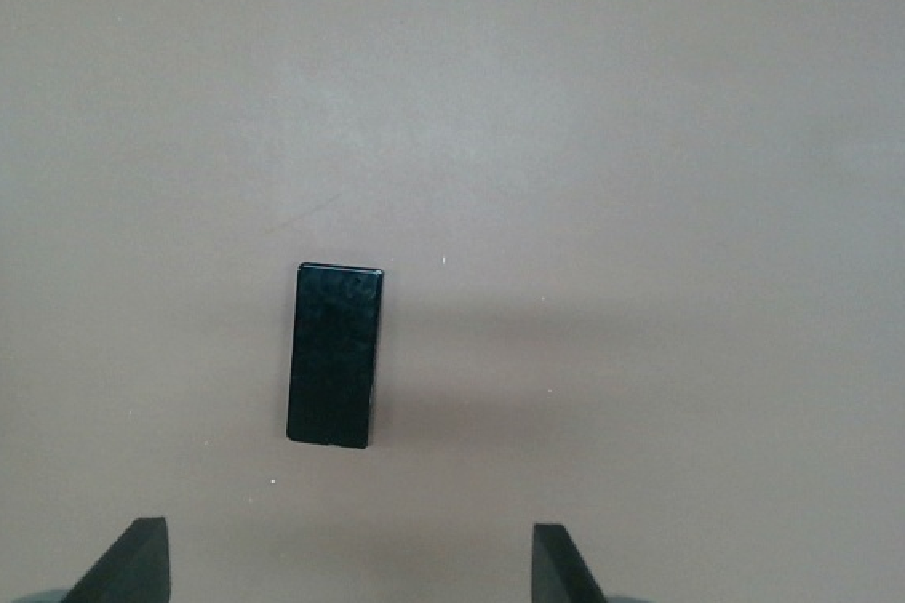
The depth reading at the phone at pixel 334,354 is 53.0 cm.
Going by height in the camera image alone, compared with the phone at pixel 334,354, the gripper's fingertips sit lower.
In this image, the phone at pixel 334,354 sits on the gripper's left.
